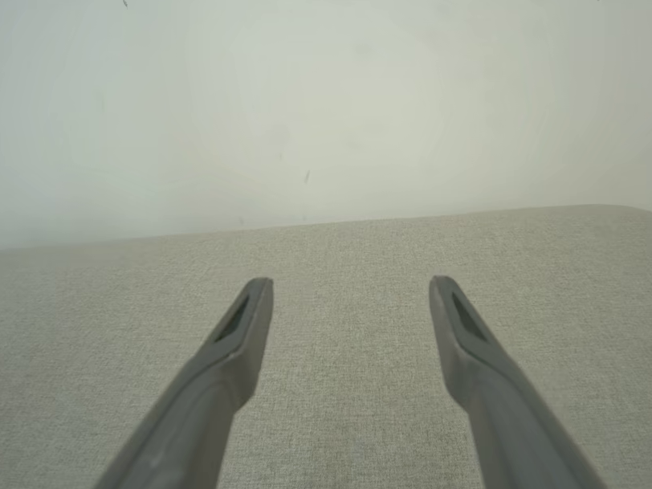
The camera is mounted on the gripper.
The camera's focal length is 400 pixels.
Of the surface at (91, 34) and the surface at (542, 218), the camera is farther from the surface at (91, 34).
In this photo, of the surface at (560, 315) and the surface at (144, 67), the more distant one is the surface at (144, 67).
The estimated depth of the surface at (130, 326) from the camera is 324 millimetres.
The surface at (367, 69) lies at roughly 489 millimetres from the camera.
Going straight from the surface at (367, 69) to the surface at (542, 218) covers 275 millimetres.
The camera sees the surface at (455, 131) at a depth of 515 millimetres.
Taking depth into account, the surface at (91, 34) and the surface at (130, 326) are 398 millimetres apart.
